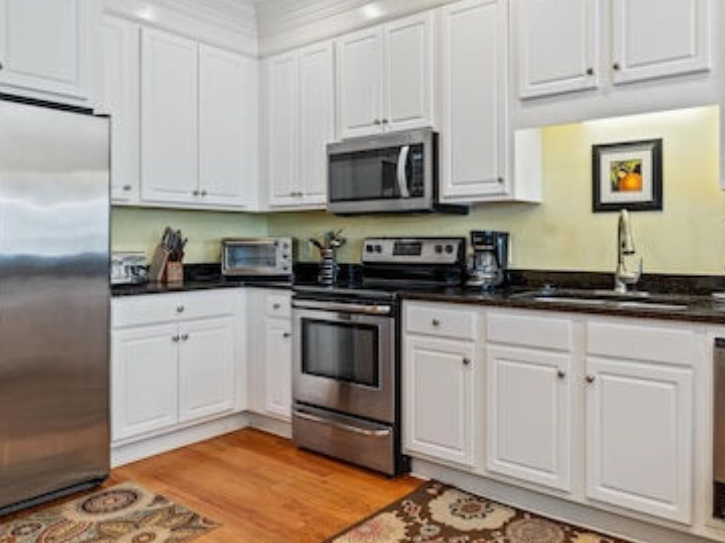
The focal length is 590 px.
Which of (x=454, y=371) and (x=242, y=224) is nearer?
(x=454, y=371)

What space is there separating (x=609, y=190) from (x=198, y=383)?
253 cm

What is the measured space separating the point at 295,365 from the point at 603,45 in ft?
7.67

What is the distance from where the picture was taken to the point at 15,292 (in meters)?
2.77

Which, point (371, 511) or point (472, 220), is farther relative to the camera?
point (472, 220)

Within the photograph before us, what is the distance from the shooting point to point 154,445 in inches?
140

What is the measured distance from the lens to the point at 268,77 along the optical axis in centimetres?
409

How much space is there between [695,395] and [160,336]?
8.85 feet

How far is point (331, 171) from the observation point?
3675mm

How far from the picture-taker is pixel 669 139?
2.58 meters

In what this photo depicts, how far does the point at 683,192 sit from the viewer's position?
254 centimetres

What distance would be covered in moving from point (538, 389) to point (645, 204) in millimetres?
1045

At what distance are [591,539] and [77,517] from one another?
2.18 m

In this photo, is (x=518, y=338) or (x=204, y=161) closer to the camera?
(x=518, y=338)

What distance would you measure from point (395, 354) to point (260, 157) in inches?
75.5

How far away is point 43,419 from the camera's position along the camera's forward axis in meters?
2.90

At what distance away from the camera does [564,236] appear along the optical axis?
9.76 ft

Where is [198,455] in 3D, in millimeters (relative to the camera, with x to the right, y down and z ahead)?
(-888, 1028, 3508)

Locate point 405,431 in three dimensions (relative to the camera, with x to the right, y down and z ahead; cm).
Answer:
(23, 80, 297)

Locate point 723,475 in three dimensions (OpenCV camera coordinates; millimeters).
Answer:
(1270, 719, 1939)

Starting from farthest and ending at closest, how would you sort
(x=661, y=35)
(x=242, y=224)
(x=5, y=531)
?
(x=242, y=224), (x=5, y=531), (x=661, y=35)

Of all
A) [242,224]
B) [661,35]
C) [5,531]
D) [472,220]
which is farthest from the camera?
[242,224]

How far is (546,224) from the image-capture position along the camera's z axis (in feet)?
9.99
